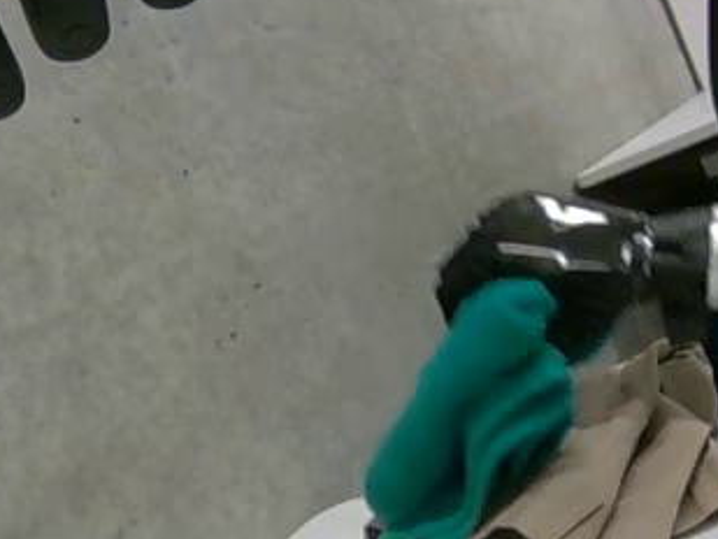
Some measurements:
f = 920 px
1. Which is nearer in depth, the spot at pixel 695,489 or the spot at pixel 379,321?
spot at pixel 695,489
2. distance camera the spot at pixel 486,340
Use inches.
22.1
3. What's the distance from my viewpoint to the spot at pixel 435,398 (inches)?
23.2
